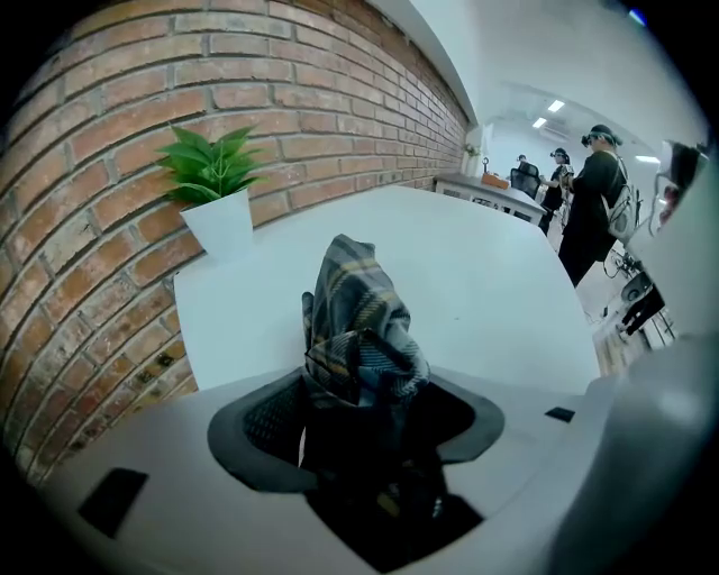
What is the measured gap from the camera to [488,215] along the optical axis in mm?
446

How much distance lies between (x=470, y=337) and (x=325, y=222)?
1.107 ft

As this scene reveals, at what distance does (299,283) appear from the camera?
0.682ft

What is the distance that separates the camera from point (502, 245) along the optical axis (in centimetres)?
29.8

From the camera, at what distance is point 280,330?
15.7cm

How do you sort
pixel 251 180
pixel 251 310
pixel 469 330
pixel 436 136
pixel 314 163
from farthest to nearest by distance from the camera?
pixel 436 136 > pixel 314 163 > pixel 251 180 > pixel 251 310 > pixel 469 330

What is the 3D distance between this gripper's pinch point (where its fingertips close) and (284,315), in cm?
10.9

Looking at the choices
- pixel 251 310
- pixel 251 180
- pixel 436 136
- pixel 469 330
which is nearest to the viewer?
pixel 469 330

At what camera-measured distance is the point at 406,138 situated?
0.631 m

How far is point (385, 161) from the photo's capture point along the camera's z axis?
59.9 centimetres

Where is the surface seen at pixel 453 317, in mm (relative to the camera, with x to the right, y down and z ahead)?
(102, 33, 168)

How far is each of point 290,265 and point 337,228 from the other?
0.455ft

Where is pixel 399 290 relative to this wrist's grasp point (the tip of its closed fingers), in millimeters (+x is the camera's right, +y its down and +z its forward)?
(40, -49, 91)

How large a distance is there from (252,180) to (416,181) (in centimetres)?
95.5

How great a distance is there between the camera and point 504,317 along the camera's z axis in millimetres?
163

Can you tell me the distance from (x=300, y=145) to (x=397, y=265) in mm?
375

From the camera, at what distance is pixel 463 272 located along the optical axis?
8.92 inches

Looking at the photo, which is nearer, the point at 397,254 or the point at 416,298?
the point at 416,298

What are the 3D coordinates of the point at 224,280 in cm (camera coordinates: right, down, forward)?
(-20.0, -1.0, 21.3)

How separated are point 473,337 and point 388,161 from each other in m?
0.740

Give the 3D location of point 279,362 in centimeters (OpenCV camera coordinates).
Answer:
(-7.0, 6.6, 13.3)

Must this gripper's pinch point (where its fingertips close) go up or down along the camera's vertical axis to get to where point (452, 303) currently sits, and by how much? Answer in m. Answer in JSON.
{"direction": "up", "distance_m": 0.034}

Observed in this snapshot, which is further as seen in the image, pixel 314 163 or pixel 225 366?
pixel 314 163

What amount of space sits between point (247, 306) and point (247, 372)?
0.084 m

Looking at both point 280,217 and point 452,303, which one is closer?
point 452,303

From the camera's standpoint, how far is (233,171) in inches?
7.22

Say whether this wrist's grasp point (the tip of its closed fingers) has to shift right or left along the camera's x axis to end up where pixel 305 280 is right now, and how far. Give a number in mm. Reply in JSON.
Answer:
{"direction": "left", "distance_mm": 78}
